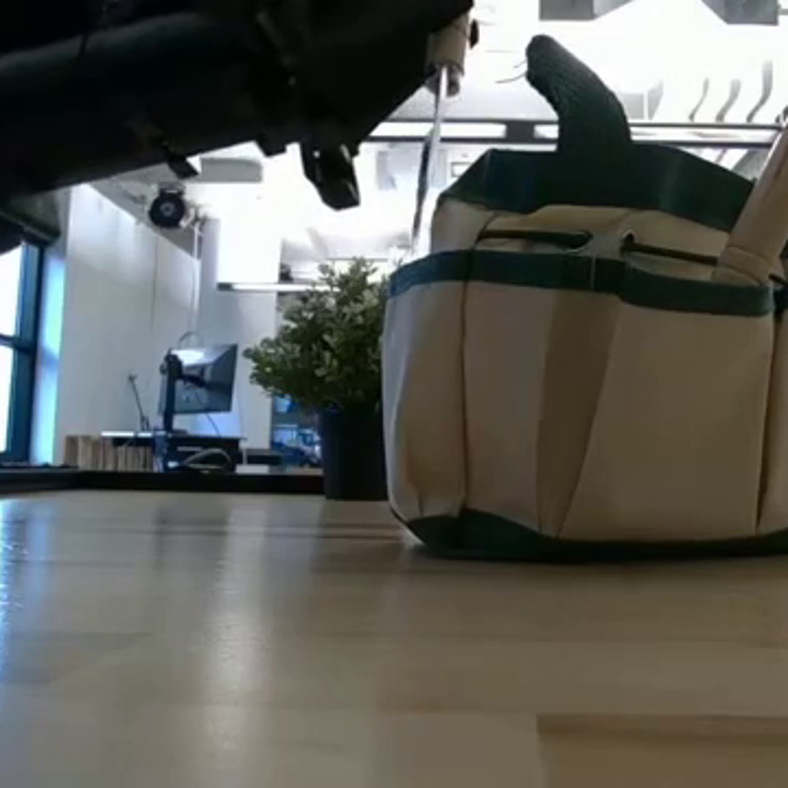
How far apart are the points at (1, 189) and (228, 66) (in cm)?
10.7
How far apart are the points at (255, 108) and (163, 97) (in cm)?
3.5
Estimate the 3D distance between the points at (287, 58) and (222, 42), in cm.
3.1
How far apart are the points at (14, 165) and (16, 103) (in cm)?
2.6
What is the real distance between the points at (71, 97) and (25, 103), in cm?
1.9
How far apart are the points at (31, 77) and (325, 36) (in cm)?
12.0
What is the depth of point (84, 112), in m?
0.287
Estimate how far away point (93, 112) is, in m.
0.287
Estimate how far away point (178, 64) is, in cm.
28.1
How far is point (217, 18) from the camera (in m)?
0.241
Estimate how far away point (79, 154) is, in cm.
29.9
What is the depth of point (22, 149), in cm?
29.3
